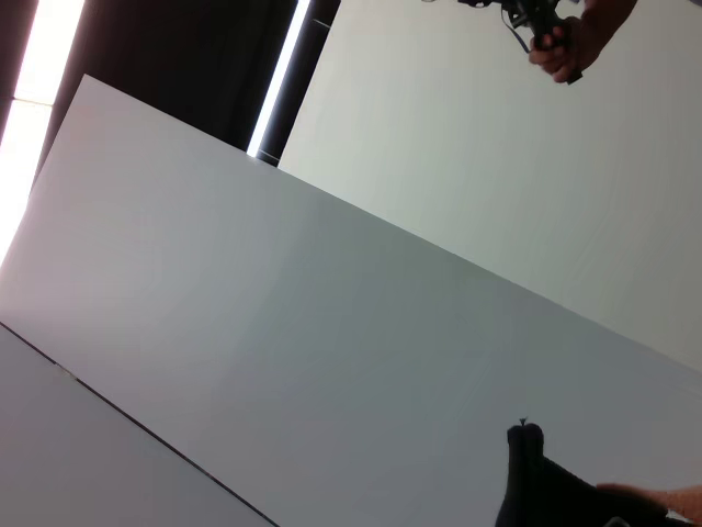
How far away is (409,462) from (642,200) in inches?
46.97

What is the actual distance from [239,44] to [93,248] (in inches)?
73.17

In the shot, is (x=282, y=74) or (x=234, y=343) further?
(x=282, y=74)

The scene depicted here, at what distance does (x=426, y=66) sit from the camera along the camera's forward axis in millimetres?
1911

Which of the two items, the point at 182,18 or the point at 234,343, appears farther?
the point at 182,18

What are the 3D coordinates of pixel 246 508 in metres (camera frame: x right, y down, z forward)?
(-0.116, 0.288, 0.799)

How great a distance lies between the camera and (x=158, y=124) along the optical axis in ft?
2.98

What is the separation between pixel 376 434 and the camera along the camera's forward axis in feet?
2.50

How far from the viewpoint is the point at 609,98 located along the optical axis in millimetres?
1707

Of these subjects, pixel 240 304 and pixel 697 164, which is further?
pixel 697 164

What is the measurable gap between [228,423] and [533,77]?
1349 mm

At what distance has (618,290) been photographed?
1673mm

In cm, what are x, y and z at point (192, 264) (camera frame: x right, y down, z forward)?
(-19.6, -0.3, 86.7)

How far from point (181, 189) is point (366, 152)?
1.13 m

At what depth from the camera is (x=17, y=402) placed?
0.82m

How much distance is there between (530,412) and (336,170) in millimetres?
1380

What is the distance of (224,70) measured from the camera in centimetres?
259.7

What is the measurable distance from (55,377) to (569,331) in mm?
655

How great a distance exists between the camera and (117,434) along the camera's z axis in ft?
2.75

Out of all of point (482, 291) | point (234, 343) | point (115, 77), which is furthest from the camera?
point (115, 77)

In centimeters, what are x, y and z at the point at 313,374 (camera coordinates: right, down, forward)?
(-3.6, 12.9, 79.5)

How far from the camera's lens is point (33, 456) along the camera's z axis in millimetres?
747

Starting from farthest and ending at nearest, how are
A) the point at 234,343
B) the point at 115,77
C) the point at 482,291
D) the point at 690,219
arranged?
the point at 115,77, the point at 690,219, the point at 234,343, the point at 482,291
